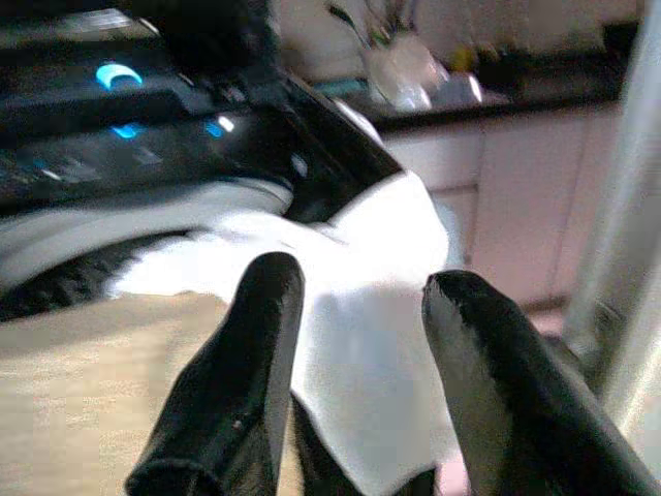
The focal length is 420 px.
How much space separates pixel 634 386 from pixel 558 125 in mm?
861

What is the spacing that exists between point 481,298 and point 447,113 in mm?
873

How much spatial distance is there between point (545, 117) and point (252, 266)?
99.1 centimetres

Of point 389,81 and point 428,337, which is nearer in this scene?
point 428,337

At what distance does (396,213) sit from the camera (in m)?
0.26

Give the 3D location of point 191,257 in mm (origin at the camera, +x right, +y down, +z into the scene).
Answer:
(-75, 9, 229)

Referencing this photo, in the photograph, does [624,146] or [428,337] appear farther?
[624,146]

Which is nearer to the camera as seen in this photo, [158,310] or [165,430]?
[165,430]

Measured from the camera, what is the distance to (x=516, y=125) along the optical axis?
900mm

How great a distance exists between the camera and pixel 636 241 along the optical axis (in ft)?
0.61

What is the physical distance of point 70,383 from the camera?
0.20 meters

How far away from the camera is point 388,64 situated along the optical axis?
94.1 cm

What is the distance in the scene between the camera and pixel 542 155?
93.8 cm

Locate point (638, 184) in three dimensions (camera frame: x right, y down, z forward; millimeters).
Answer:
(133, -24, 178)

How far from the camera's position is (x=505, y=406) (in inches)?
2.40

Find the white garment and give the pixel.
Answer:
(362, 342)

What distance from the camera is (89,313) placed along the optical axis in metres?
0.21

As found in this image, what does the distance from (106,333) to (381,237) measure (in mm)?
154
